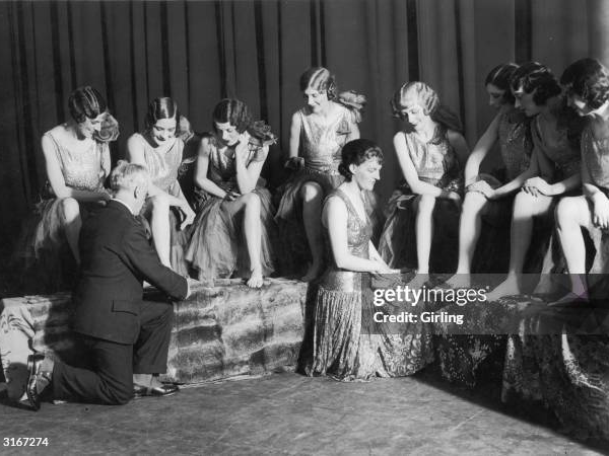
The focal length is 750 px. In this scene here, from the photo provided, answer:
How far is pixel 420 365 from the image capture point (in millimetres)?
3552

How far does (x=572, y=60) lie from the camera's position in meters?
4.05

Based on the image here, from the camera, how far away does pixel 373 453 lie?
8.61 ft

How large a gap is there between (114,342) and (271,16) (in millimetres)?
2650

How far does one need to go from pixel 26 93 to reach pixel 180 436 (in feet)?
11.3

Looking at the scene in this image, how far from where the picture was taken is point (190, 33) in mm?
5130

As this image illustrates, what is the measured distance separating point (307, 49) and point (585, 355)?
9.38 feet

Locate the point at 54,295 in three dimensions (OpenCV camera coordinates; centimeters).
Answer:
(-115, 31, 344)

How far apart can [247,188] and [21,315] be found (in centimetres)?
128

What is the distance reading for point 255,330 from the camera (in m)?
3.65

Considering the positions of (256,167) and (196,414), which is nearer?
(196,414)

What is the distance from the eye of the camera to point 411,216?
12.4 ft

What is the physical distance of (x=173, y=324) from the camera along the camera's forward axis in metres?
3.48

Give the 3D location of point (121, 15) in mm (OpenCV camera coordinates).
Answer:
(-1289, -1497, 5267)

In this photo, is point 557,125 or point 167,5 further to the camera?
point 167,5

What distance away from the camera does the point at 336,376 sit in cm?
354

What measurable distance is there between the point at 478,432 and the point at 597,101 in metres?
1.34

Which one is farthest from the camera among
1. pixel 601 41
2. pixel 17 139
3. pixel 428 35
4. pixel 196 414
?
pixel 17 139

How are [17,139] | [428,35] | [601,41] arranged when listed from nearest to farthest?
[601,41]
[428,35]
[17,139]

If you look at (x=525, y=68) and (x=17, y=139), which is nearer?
(x=525, y=68)

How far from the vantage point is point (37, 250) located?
12.4ft

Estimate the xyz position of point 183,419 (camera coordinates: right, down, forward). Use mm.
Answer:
(-491, 775, 3030)

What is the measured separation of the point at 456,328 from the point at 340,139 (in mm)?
1339
